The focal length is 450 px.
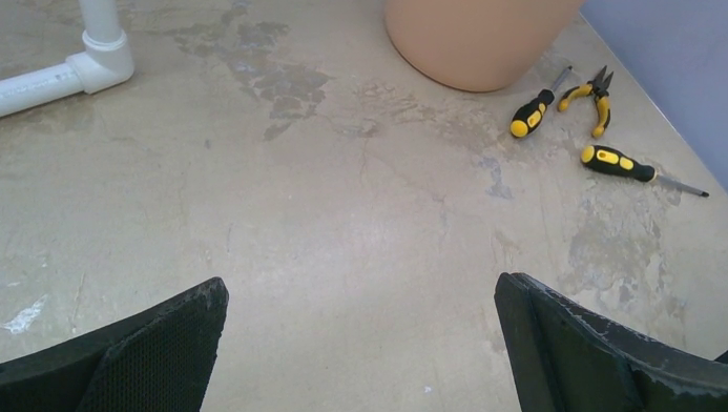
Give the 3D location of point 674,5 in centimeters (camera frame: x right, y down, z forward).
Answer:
(46.7, -30.1, 64.6)

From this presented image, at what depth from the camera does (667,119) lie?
2.104ft

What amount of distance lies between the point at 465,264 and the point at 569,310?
33.1 cm

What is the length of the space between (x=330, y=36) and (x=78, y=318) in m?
0.390

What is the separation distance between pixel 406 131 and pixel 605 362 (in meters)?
0.434

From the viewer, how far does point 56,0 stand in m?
0.470

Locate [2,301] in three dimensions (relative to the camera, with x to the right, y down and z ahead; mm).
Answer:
(-248, 65, 325)

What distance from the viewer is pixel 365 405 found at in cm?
34.6

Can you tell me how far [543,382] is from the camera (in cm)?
10.6

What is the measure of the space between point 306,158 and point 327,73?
0.122m

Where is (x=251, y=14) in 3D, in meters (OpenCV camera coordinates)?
(-0.129, -0.222, 0.531)

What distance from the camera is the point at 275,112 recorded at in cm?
46.7

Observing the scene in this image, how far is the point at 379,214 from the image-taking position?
17.15 inches

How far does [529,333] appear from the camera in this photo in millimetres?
116

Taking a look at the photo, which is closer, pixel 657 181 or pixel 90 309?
pixel 90 309

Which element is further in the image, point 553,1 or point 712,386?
point 553,1

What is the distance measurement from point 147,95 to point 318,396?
31.7 cm

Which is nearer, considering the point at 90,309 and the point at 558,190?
the point at 90,309

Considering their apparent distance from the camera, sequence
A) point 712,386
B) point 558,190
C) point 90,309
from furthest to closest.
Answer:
point 558,190 → point 90,309 → point 712,386

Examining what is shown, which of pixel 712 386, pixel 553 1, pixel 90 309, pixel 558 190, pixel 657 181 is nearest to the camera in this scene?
pixel 712 386

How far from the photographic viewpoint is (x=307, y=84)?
1.630ft

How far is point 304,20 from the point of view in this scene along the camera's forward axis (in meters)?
0.548

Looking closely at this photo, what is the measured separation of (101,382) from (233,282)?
29.5 cm
